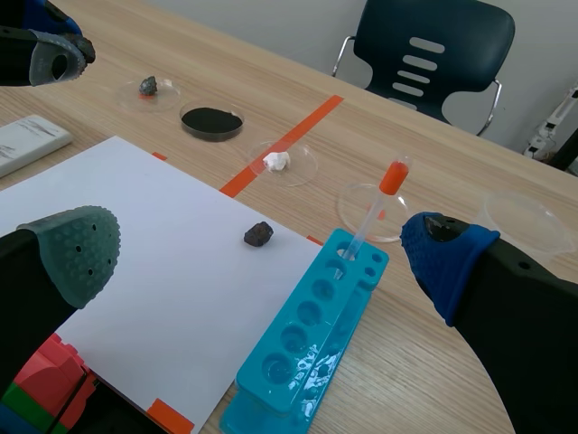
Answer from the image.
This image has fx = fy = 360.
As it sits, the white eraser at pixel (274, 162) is 1.5cm tall.
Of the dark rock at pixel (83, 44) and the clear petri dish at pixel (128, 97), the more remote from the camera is the clear petri dish.
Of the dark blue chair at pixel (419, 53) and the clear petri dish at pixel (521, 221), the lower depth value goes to the clear petri dish.
